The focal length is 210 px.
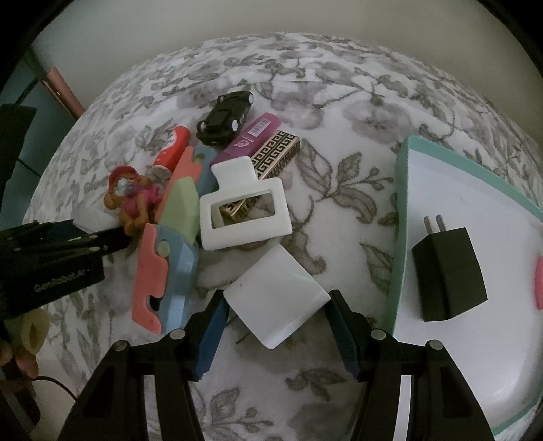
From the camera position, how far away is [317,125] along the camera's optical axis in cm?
16.5

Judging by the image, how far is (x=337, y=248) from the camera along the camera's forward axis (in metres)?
0.129

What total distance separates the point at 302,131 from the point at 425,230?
0.127 m

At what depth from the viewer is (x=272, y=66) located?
0.697 feet

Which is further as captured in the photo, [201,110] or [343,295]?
[201,110]

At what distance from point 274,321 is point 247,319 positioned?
0.51 inches

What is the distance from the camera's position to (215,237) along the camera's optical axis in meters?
0.111

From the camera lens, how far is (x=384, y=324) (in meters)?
0.105

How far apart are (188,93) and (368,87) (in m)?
0.218

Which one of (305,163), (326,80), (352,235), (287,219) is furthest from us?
(326,80)

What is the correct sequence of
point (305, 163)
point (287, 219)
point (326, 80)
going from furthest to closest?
point (326, 80), point (305, 163), point (287, 219)

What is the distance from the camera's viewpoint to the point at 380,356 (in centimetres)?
6.1

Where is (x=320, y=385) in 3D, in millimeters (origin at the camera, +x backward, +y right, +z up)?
(-103, 28, -89)

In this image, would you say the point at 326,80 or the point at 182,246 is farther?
the point at 326,80

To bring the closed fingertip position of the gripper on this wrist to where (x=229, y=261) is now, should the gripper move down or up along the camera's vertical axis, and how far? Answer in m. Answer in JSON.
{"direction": "up", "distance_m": 0.022}

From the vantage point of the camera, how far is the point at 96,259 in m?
0.087

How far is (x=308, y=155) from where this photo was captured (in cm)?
15.4

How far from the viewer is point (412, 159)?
0.132 m

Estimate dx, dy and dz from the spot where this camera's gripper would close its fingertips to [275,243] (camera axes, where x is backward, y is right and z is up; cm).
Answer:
(-0.6, -0.1, 3.4)

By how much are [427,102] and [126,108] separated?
0.472 meters

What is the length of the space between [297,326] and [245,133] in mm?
141

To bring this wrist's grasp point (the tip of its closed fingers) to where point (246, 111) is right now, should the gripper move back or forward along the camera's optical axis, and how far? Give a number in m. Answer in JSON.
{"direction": "forward", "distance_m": 0.035}

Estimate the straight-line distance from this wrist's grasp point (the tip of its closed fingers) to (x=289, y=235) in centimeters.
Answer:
4.0

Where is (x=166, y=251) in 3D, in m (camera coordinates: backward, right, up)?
(-0.112, -0.064, -0.008)

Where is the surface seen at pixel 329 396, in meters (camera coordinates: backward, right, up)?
(-0.099, 0.034, -0.098)

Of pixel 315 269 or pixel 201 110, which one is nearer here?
pixel 315 269

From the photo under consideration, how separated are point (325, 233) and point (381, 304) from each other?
59mm
